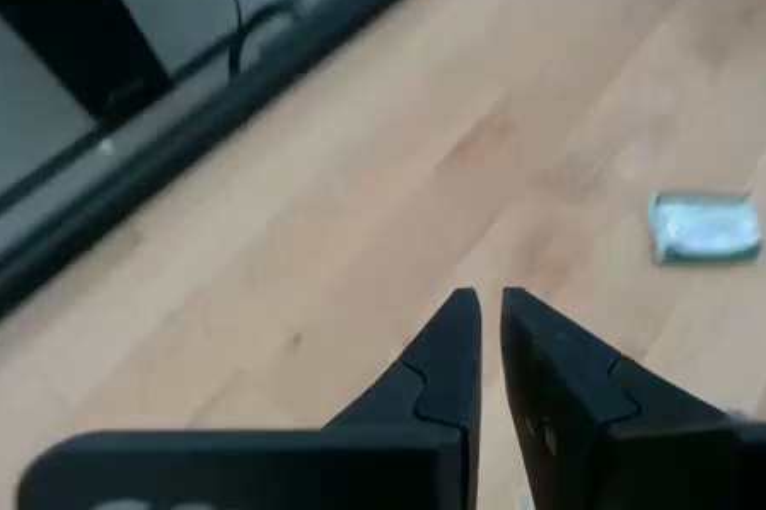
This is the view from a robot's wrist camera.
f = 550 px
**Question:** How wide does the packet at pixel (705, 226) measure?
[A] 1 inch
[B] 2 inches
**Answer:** B

